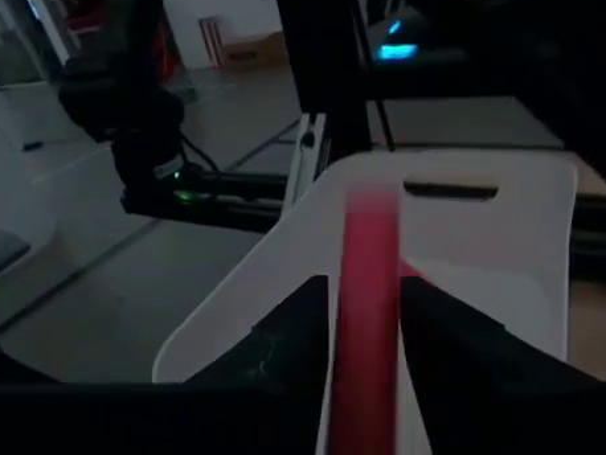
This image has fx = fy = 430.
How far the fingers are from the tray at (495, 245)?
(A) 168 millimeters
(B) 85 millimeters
A
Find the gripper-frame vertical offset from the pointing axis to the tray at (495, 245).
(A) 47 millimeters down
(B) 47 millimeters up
A
